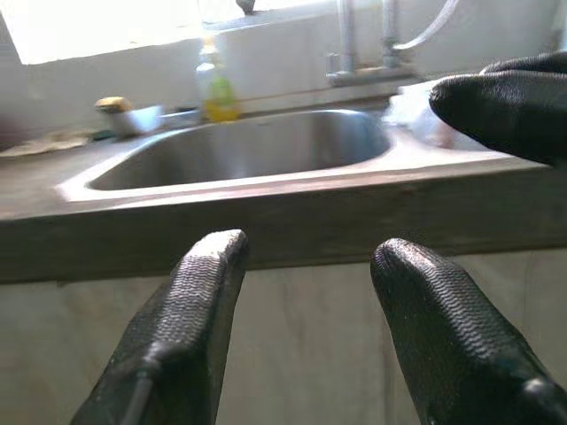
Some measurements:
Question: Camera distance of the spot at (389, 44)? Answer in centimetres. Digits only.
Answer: 68.7

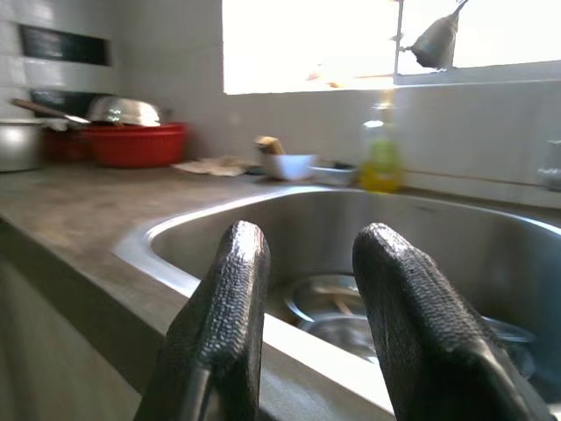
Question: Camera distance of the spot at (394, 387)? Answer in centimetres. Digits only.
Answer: 7.3

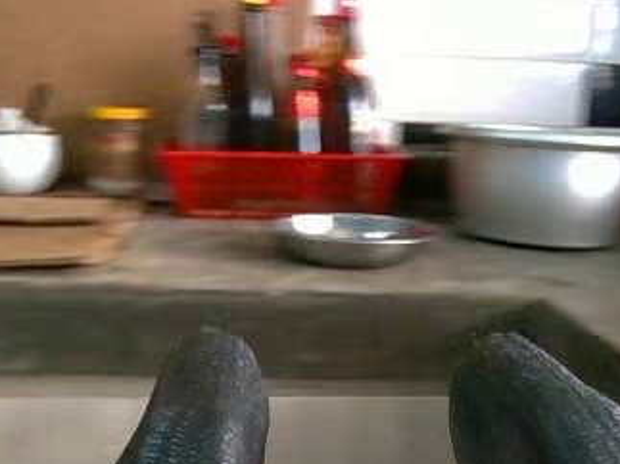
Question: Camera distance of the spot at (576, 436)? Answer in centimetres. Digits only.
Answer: 7.1

